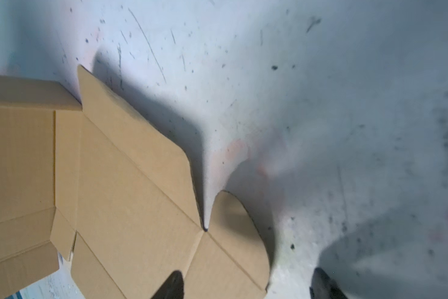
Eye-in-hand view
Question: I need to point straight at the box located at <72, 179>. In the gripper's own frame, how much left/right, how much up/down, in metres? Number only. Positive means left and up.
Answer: +0.179, -0.023

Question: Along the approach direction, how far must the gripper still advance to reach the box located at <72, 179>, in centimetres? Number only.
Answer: 11.9

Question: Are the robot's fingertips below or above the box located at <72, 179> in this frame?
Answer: below

